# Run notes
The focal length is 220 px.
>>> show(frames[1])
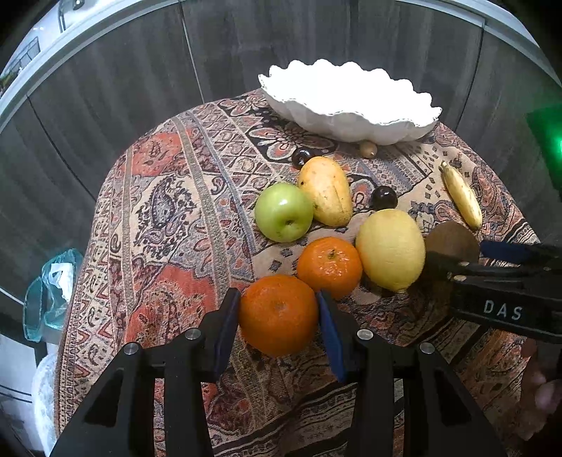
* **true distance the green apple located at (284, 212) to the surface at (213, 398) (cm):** 15.2
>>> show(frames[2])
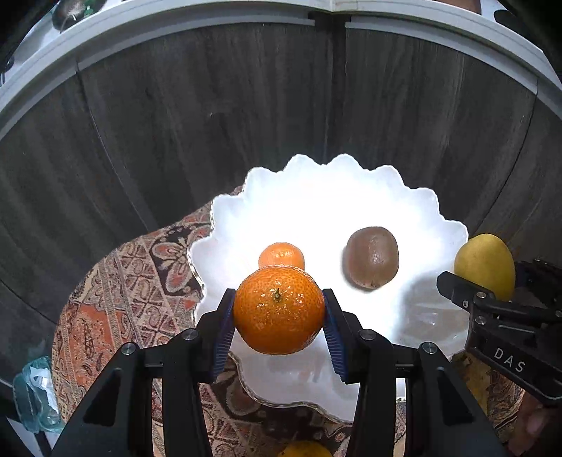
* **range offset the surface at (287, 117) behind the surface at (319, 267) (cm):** 14.9
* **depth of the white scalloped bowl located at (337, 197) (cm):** 26.6
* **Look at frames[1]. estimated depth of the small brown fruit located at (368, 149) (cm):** 23.5
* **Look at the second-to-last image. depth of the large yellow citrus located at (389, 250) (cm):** 13.1
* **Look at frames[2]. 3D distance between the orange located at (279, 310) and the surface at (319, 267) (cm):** 14.9
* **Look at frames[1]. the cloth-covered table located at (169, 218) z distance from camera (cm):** 21.0
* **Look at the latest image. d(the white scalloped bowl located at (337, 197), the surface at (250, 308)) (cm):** 21.3
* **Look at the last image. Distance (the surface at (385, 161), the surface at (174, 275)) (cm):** 40.4
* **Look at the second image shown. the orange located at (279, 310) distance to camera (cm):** 8.8
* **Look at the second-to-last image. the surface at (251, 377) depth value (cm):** 13.0
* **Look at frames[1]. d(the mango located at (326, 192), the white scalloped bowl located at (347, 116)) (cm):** 9.0
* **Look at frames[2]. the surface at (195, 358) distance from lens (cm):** 6.4
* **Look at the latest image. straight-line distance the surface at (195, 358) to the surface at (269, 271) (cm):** 5.4
